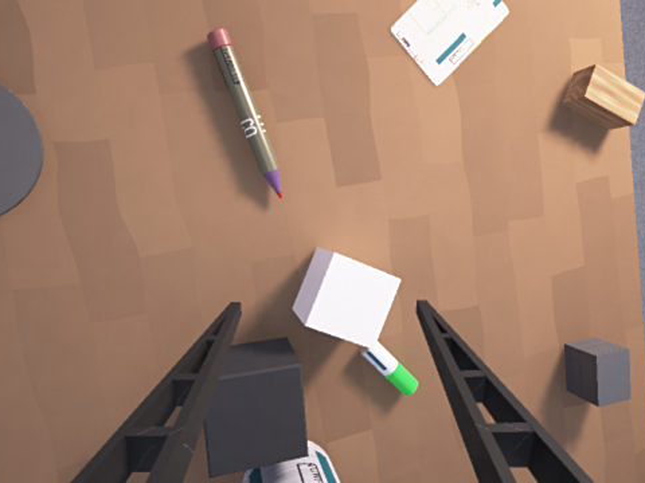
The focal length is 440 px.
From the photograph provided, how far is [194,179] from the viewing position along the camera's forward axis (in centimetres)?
28.8

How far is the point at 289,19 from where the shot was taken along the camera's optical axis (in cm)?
29.6

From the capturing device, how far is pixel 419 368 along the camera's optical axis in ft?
1.104

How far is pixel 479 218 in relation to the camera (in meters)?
0.340

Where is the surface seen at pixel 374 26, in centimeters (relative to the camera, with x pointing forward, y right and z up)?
(31.0, 3.7, 15.4)

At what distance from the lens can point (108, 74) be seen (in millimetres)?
272

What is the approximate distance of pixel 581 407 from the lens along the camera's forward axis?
0.376 meters

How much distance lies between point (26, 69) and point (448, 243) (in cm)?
30.1

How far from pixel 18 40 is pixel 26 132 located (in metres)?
0.054

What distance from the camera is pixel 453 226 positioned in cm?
33.5

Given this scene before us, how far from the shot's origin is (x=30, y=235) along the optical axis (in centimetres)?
26.9

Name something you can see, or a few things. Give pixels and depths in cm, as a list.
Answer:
- battery [390, 368]: 31.5 cm
- block [598, 370]: 33.6 cm
- marker [245, 106]: 28.0 cm
- cube [257, 409]: 25.0 cm
- card [446, 31]: 32.2 cm

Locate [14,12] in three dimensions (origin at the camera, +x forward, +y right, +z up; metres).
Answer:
(0.259, -0.180, 0.134)

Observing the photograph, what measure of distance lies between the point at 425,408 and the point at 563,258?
17.0 cm

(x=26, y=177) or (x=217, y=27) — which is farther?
(x=217, y=27)

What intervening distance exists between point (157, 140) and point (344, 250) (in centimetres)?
14.5
